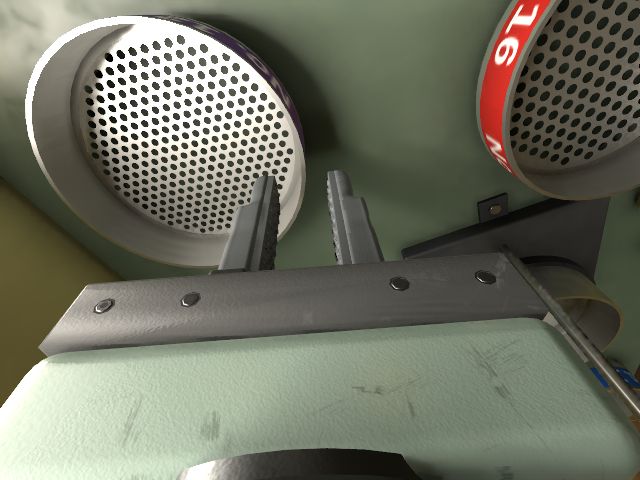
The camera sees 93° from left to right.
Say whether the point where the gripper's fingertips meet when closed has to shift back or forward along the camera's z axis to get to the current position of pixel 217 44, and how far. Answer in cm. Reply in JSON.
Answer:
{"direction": "back", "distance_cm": 2.0}

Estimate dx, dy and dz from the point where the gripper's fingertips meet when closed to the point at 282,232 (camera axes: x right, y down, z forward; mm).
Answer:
(-17, 22, 48)

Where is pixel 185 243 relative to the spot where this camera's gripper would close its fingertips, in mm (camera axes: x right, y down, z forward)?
(-98, 30, 79)

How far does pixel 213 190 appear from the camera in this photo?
0.22 metres

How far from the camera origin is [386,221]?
26.4 centimetres

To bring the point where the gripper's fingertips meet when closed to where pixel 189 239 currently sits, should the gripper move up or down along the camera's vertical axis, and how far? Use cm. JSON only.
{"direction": "down", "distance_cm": 2.6}

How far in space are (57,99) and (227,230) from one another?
127 millimetres

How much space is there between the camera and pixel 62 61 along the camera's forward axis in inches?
6.02

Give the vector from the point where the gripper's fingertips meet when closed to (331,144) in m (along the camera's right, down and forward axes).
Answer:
(0.017, -0.043, 0.058)

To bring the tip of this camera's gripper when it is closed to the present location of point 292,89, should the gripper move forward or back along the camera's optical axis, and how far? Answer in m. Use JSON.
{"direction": "forward", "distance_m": 0.035}

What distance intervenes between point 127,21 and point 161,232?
144mm

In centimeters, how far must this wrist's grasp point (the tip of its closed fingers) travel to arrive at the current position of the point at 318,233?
11.0

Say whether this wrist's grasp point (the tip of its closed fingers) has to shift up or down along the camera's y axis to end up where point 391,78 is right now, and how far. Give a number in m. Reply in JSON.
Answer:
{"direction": "up", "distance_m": 0.078}

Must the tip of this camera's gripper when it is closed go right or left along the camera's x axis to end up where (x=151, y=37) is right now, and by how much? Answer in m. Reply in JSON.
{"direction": "left", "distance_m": 0.083}

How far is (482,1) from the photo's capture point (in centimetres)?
17.3

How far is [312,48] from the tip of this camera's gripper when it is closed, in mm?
92

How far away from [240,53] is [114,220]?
148mm

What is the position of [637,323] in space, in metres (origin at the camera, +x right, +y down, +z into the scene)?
(0.402, 0.106, 0.382)

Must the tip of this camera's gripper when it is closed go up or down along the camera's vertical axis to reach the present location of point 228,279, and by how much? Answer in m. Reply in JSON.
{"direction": "down", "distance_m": 0.037}

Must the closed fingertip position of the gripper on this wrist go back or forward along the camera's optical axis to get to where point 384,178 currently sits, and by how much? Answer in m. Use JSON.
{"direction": "forward", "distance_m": 0.077}
